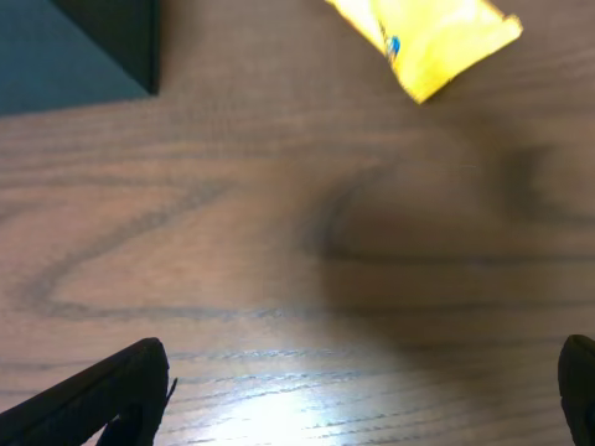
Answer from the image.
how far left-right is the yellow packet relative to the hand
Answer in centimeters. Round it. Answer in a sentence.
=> Laterally, the yellow packet lies away from the gripper tips by 3 centimeters to the right.
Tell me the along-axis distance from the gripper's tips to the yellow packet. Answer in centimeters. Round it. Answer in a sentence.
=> Looking down the gripper's axis, the fingertips are behind the yellow packet by 13 centimeters.
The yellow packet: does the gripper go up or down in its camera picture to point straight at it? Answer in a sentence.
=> Aiming the end effector at the yellow packet requires, in the camera image, a move up.
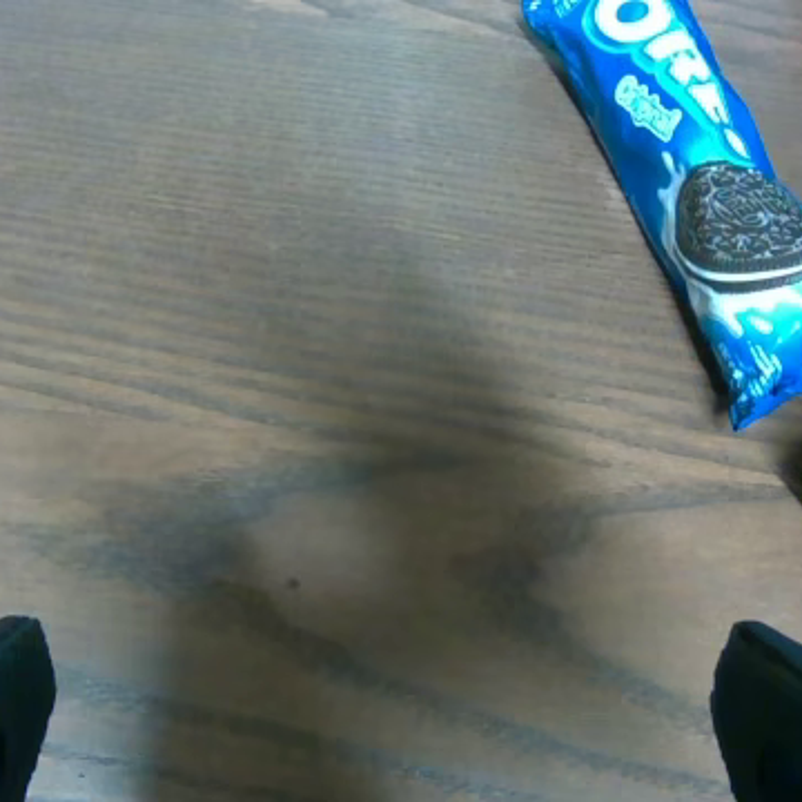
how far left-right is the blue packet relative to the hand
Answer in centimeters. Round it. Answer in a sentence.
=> Laterally, the blue packet lies away from the gripper tips by 11 centimeters to the right.
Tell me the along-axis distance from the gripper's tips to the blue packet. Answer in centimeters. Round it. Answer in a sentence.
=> Looking down the gripper's axis, the fingertips are behind the blue packet by 12 centimeters.
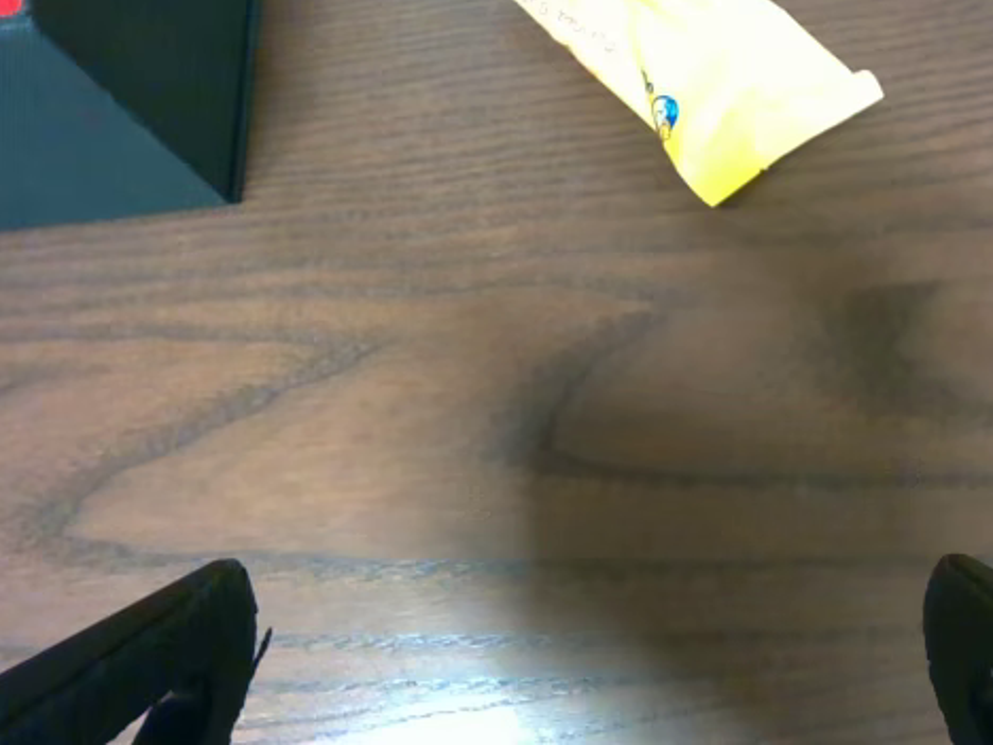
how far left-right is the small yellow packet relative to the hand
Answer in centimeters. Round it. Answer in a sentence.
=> Laterally, the small yellow packet lies away from the gripper tips by 3 centimeters to the right.
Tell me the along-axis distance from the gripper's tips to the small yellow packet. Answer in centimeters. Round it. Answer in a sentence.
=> Looking down the gripper's axis, the fingertips are behind the small yellow packet by 14 centimeters.
